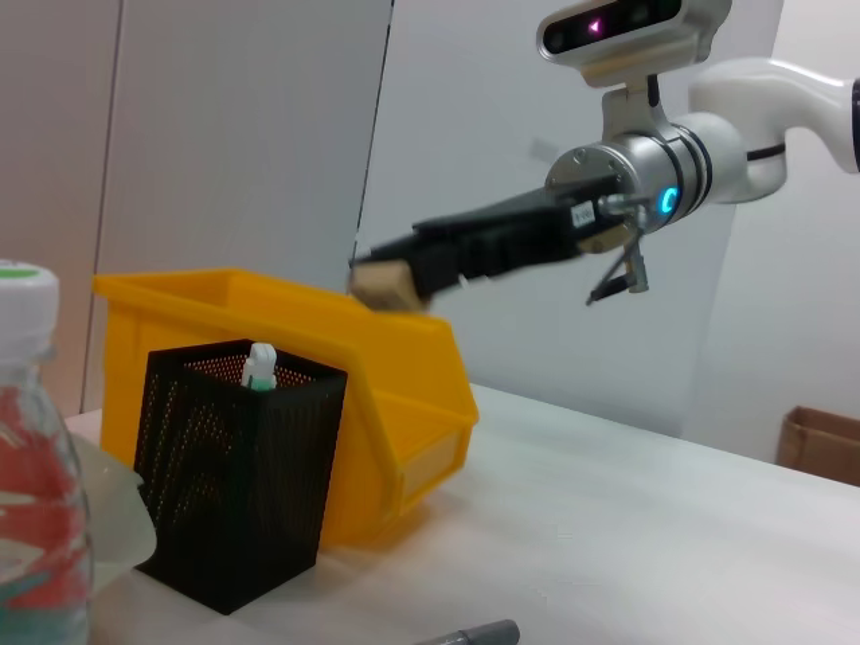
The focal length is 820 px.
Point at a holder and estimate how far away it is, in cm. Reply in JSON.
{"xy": [235, 470], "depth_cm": 37.5}
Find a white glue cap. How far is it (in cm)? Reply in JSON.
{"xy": [258, 367], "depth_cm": 36.4}
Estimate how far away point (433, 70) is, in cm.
90.1
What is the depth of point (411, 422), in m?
0.563
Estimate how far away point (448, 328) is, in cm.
55.5
